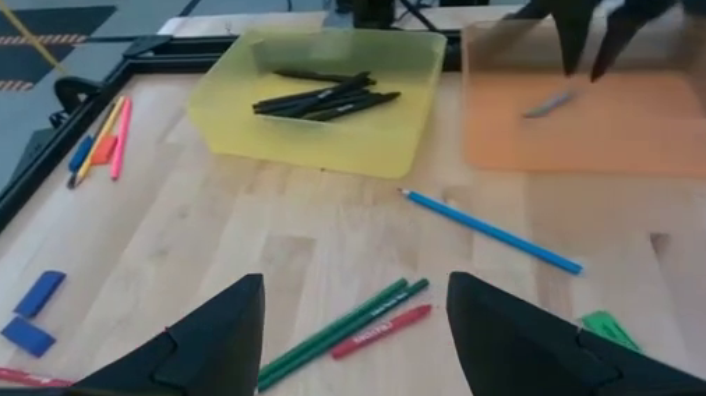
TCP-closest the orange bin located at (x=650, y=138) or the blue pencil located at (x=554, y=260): The blue pencil
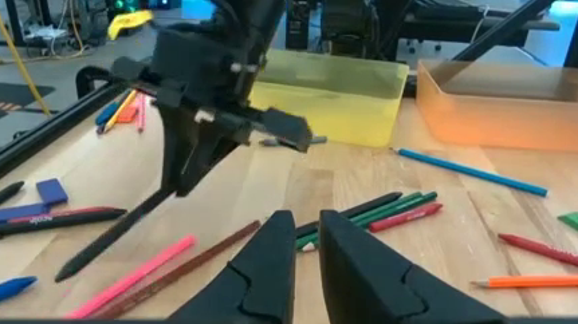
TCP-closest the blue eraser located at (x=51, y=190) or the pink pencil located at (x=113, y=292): The pink pencil
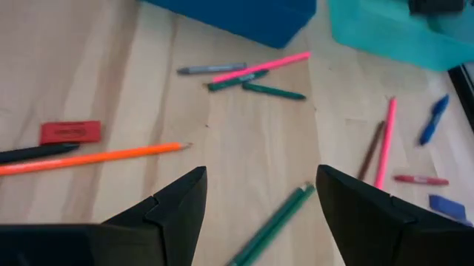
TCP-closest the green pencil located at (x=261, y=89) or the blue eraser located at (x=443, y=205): The green pencil
